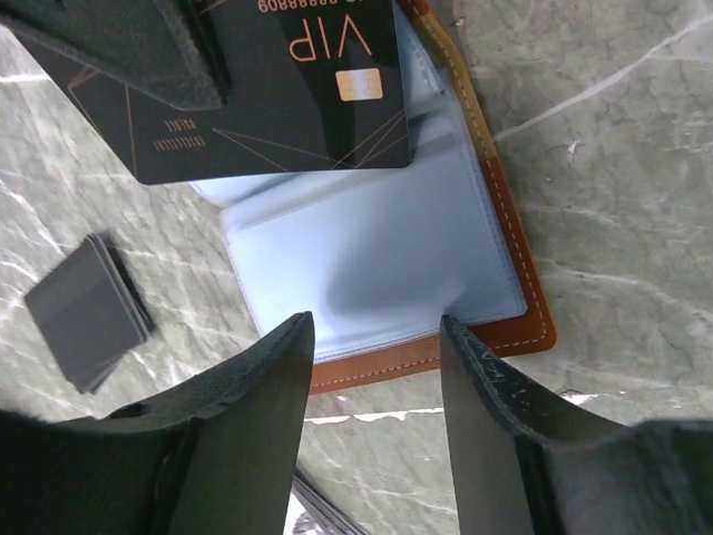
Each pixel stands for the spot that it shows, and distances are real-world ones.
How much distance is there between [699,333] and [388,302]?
87 millimetres

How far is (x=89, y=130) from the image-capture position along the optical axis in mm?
222

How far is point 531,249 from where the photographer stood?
133mm

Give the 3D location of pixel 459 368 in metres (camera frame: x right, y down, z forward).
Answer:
(0.024, 0.023, 0.109)

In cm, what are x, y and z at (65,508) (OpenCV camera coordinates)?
(-2.7, 2.2, 4.6)

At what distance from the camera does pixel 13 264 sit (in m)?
0.292

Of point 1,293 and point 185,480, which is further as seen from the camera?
point 1,293

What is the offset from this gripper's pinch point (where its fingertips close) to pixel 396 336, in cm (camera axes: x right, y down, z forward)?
(0.7, 0.4, 0.7)

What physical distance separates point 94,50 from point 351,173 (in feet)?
0.226

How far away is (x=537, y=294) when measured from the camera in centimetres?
13.2

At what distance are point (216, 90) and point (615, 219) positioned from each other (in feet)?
0.346

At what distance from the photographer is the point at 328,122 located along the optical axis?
129 mm

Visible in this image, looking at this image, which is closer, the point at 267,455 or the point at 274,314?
the point at 267,455

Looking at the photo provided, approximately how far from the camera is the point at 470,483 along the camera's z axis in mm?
92

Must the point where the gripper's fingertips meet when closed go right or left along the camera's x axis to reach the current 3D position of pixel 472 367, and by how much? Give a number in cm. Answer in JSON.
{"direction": "right", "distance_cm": 1.8}

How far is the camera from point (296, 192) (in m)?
0.156

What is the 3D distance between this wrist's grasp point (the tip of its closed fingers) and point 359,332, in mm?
14

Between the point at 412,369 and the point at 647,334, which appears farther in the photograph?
the point at 412,369

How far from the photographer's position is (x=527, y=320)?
0.443ft

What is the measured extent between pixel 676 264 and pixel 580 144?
0.039 m

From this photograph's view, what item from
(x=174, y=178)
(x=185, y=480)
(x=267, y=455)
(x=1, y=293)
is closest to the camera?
(x=185, y=480)

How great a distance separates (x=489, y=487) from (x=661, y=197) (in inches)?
3.33

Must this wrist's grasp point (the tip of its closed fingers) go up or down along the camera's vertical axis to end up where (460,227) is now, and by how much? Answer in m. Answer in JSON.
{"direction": "up", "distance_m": 0.030}

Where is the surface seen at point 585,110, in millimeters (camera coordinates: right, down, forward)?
(58, -40, 117)

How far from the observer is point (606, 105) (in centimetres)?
11.4

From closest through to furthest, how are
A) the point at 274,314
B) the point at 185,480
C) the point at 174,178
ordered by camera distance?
the point at 185,480
the point at 174,178
the point at 274,314

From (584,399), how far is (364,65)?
0.111 m
